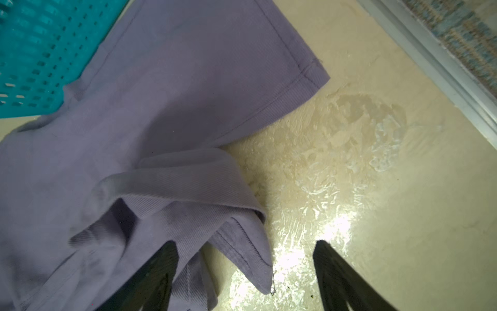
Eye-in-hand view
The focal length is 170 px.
(1) from the fingertips, is the turquoise plastic basket @ x=52, y=33 under 200 mm away
Yes or no?
Solution: No.
